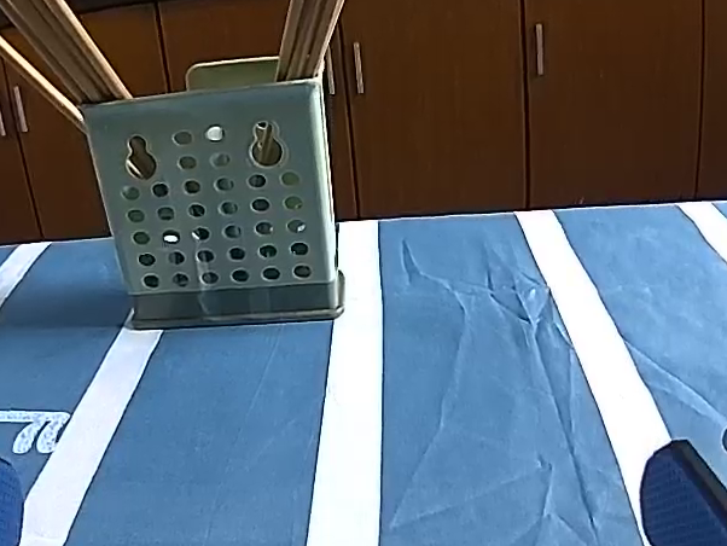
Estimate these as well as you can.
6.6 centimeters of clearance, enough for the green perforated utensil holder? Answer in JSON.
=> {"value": false}
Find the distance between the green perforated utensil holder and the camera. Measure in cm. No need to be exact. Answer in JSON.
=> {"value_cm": 41}
